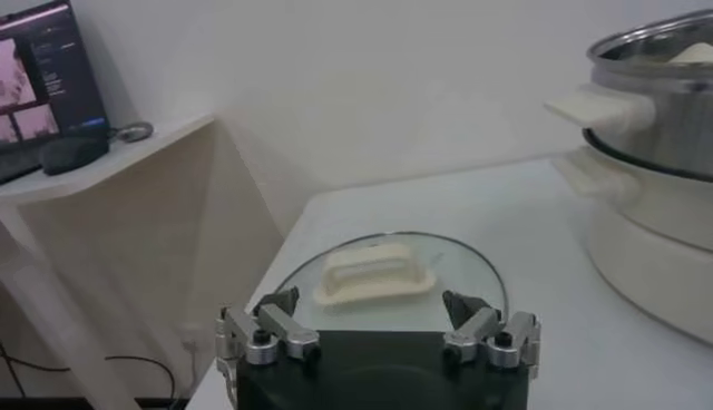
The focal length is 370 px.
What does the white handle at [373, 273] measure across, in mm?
Roughly 55 millimeters.

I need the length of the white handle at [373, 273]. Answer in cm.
Roughly 11.8 centimeters.

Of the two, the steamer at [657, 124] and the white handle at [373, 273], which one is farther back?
The white handle.

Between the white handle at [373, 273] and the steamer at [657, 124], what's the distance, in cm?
Roughly 27.3 centimeters.

